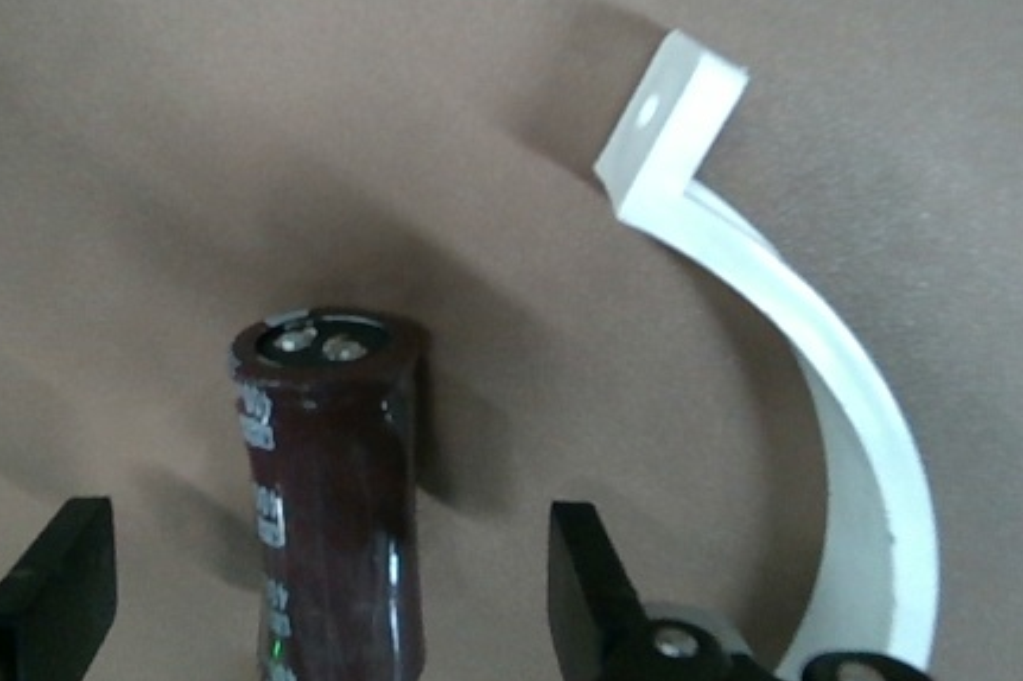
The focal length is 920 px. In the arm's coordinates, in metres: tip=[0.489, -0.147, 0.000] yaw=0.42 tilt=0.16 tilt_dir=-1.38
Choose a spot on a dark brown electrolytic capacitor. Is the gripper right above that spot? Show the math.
Dark brown electrolytic capacitor: pixel (323, 376)
Going straight down, the gripper lands at: (329, 566)
Gap right in the picture: about 0.003 m
Gap up in the picture: about 0.045 m
Picture right, in the arm's axes = (cos(yaw), sin(yaw)) = (cos(0.42), sin(0.42)) = (0.913, 0.408)
Picture up, in the arm's axes = (-sin(yaw), cos(yaw)) = (-0.408, 0.913)
Move = gap right * picture right + gap up * picture up = 0.003 * (0.913, 0.408) + 0.045 * (-0.408, 0.913) = (-0.016, 0.042) m
Goal = tip + move = (0.489, -0.147) + (-0.016, 0.042) = (0.473, -0.105) m
Distance to move = sqrt((-0.016)^2 + 0.042^2) = 0.045 m
Lined up (within 0.02 m)? 0.045 >= 0.02, so no
